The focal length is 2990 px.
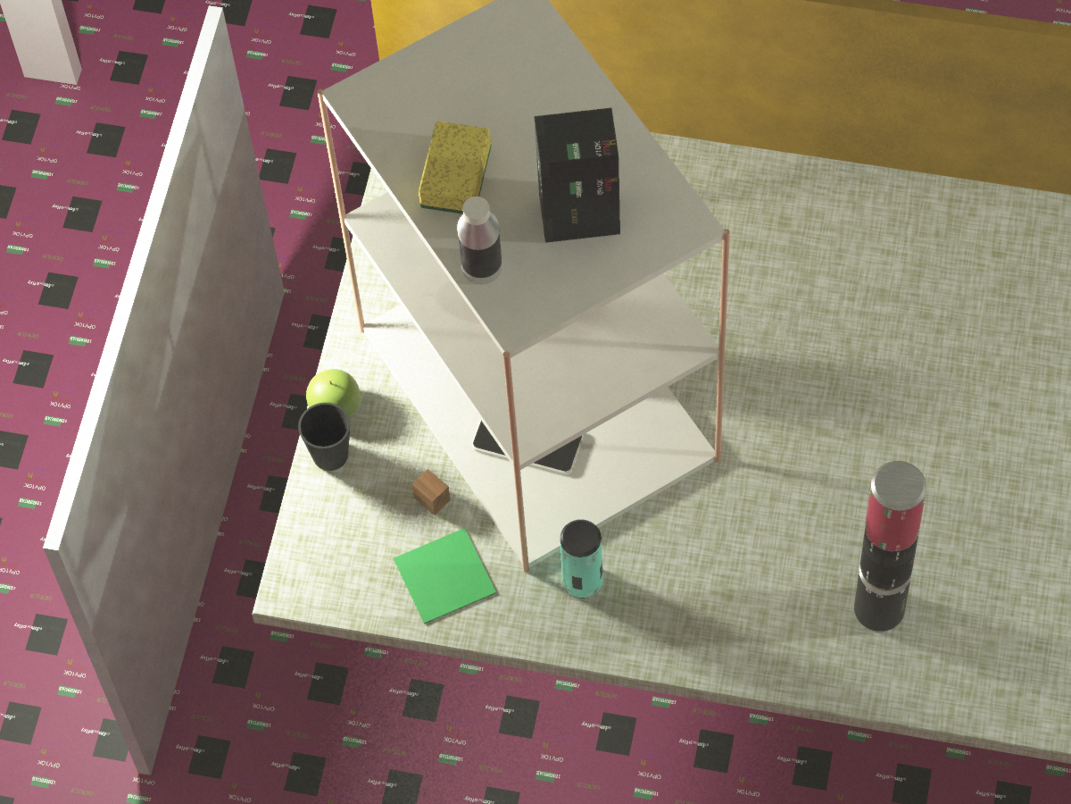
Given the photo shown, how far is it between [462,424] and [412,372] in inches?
4.18

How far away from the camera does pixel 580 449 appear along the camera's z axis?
4002mm

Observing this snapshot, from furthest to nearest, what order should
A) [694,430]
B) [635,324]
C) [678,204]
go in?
[694,430]
[635,324]
[678,204]

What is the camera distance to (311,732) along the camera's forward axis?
456.2 centimetres

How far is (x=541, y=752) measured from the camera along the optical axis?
14.873ft

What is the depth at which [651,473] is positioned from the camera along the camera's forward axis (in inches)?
156.75

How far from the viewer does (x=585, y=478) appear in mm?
3981

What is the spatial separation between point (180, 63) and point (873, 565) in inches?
76.00

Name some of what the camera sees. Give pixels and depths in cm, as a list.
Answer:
- block [431,491]: 394.9 cm
- tile [444,575]: 393.3 cm

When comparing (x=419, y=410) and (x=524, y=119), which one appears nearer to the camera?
(x=524, y=119)

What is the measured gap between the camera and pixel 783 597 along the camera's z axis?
390.4 cm

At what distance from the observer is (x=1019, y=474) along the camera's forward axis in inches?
156.52

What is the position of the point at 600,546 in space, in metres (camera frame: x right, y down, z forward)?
(0.082, 0.183, 3.810)

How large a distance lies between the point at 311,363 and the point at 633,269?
147.8 cm

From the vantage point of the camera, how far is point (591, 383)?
3724 millimetres

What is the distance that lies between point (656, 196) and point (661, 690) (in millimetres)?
711

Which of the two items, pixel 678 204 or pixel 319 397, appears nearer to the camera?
pixel 678 204

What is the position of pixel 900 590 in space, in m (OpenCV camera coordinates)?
(0.461, 0.238, 3.774)
